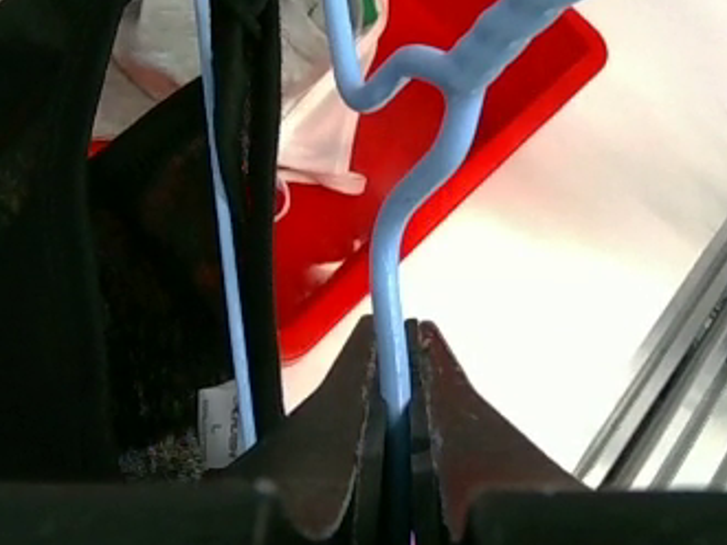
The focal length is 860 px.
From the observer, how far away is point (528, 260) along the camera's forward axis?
0.520 metres

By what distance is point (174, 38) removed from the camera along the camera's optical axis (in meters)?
0.397

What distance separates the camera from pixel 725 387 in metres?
0.525

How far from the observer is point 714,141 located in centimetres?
60.6

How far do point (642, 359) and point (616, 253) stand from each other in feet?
0.230

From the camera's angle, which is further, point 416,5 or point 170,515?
point 416,5

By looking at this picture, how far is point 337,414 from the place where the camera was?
3.89 inches

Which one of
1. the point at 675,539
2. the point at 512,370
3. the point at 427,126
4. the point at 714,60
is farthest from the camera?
the point at 714,60

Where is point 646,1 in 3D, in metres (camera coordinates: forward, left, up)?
(0.643, -0.220, 0.211)

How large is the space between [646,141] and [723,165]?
64 mm

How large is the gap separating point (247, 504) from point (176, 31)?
38.9 cm

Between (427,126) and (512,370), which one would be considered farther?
(427,126)

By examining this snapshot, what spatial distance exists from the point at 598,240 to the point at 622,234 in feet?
0.068

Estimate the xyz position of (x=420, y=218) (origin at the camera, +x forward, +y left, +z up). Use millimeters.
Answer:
(423, -29, 27)

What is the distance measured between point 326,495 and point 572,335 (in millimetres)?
453

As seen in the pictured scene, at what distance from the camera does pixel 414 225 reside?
16.59 inches

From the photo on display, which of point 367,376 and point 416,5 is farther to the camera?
point 416,5

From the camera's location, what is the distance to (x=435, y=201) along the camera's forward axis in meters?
0.428

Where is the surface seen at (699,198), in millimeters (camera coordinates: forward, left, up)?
(581, -234, 51)

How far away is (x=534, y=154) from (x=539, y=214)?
0.043 meters

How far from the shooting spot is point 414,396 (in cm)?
10.6

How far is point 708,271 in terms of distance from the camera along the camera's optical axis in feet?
1.829

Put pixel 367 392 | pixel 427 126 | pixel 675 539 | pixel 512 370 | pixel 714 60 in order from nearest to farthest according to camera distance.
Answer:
pixel 675 539 → pixel 367 392 → pixel 512 370 → pixel 427 126 → pixel 714 60
